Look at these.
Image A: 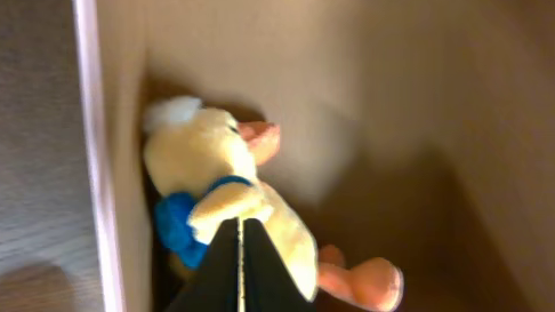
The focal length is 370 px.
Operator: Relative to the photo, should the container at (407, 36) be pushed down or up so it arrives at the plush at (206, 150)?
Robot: down
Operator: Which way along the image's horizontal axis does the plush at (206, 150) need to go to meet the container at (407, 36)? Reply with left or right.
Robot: right
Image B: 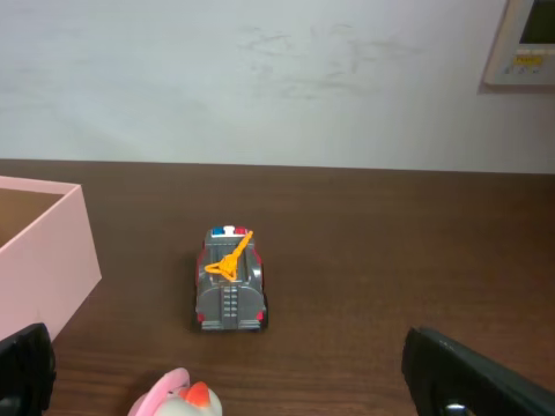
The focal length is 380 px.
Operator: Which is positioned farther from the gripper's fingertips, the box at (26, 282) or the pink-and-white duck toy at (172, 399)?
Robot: the box
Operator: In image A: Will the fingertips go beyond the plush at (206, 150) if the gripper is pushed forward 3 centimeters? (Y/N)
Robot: N
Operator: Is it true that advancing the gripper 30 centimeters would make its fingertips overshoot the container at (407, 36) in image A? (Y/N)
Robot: Y
